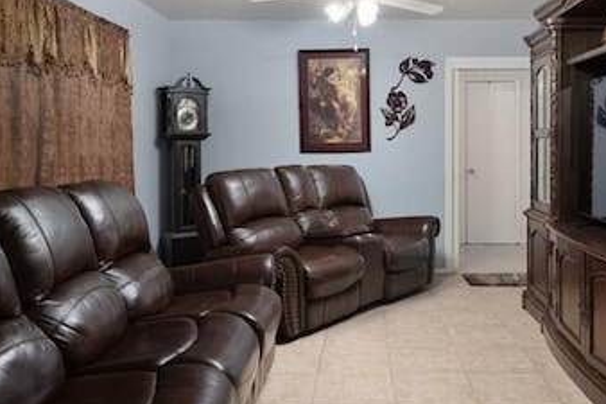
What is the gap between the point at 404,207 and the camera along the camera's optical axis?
527 cm

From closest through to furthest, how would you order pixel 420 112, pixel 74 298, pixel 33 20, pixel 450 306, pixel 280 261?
pixel 74 298
pixel 33 20
pixel 280 261
pixel 450 306
pixel 420 112

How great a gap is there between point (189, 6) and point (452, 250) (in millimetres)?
3288

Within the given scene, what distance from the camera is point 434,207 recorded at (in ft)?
17.2

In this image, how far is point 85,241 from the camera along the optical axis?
7.94ft

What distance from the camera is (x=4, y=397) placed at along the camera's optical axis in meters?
1.68

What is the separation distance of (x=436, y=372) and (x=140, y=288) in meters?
1.64

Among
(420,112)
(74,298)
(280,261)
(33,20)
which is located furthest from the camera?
(420,112)

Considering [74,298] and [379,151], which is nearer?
[74,298]

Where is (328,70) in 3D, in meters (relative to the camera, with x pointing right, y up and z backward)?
(0.26, 1.26, -5.11)

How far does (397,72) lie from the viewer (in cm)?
507

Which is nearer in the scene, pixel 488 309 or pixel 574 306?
pixel 574 306

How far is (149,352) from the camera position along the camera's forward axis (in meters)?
2.24

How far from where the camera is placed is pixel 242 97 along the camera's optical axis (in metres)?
5.23

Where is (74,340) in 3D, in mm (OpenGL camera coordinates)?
(-820, -491, -2140)

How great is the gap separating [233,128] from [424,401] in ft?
10.8

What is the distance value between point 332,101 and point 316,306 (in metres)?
2.18

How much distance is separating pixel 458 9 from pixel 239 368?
3647 mm

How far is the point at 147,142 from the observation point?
4665mm

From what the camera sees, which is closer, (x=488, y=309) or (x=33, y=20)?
(x=33, y=20)

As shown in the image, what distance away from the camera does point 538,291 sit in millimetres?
3787

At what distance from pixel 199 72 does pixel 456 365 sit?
3.53 meters

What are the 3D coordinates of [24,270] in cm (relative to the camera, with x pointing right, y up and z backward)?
(-96, -23, -204)
